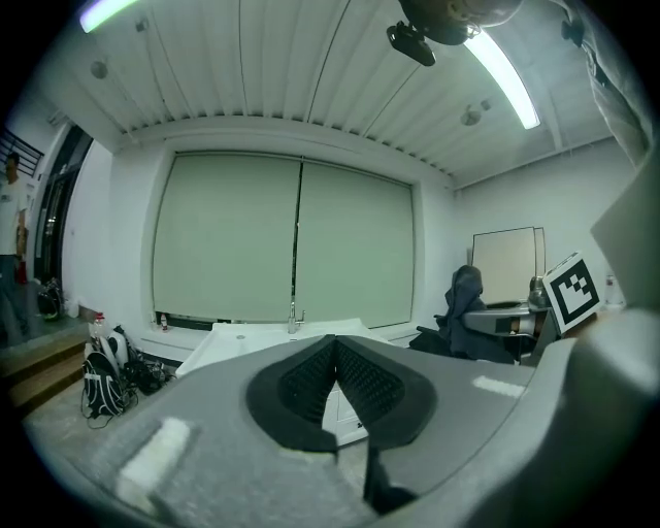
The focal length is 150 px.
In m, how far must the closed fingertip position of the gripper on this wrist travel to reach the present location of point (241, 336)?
0.93

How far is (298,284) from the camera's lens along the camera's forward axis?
64.52 inches

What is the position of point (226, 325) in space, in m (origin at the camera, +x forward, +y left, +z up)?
(0.795, 0.638, -0.400)

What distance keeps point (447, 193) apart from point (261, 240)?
117.31 inches

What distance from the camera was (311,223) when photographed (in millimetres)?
1714

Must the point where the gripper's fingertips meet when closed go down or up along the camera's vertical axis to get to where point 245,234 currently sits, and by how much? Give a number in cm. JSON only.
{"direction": "up", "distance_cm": 31.5}

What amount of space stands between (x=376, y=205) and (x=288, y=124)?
1.49 metres

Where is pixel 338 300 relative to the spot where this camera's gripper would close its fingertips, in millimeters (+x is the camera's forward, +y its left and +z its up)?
(1641, -75, -420)

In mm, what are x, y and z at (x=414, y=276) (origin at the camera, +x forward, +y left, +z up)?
(2092, -1197, -252)

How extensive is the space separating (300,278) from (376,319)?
110.0 cm

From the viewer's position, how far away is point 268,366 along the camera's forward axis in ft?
0.22

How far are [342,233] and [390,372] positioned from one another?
178.9cm

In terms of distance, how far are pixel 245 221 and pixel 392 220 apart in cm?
183.3

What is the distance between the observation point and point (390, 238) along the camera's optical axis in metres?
2.00

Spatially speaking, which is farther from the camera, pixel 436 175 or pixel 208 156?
pixel 436 175

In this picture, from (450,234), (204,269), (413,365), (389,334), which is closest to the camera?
(413,365)

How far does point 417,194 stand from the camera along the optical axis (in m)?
2.08

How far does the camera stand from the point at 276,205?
1609 millimetres

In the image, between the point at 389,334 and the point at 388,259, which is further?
the point at 388,259

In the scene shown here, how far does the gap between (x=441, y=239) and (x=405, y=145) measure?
1.46 meters

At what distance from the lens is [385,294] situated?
1931 mm

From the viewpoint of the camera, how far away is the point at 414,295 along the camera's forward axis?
206.4cm

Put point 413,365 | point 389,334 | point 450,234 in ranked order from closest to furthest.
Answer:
1. point 413,365
2. point 389,334
3. point 450,234

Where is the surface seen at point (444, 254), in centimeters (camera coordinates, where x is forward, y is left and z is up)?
(206.5, -173.2, 8.2)

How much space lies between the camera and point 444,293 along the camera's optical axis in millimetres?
2023

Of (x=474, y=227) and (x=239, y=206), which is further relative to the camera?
(x=474, y=227)

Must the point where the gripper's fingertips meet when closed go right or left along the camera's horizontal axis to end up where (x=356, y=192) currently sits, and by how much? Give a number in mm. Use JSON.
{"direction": "right", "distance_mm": 311}
